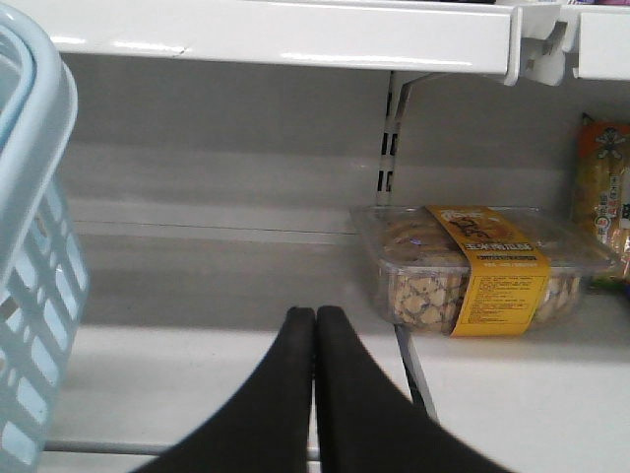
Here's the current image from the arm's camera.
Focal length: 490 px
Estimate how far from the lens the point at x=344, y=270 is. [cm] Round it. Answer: about 59 cm
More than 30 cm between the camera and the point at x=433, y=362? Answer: yes
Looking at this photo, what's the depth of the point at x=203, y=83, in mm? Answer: about 577 mm
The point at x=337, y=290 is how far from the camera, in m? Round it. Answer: about 0.55 m
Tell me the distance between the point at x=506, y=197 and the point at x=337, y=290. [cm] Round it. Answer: about 26 cm
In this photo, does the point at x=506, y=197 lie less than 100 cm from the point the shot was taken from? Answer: yes
